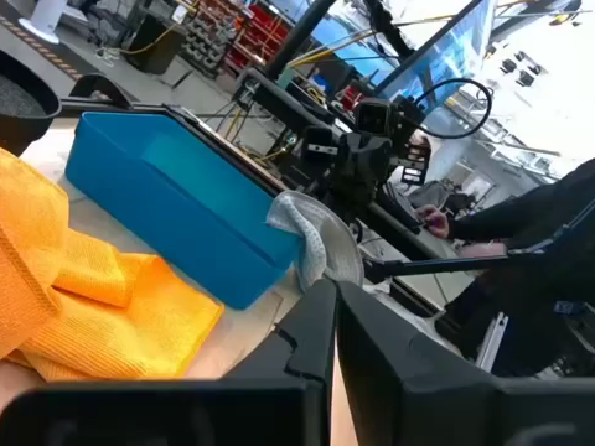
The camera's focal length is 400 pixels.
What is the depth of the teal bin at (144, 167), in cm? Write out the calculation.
Actual size ~ 26.6 cm
Edges: (82, 118), (280, 277)
Size in the image = sqrt((280 - 82)**2 + (277 - 118)**2) = 254 px
Depth = focal length * actual size / size in the image = 400 * 26.6 / 254 = 41.9 cm
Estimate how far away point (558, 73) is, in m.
3.327
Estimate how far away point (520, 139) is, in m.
3.460
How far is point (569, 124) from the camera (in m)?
3.381
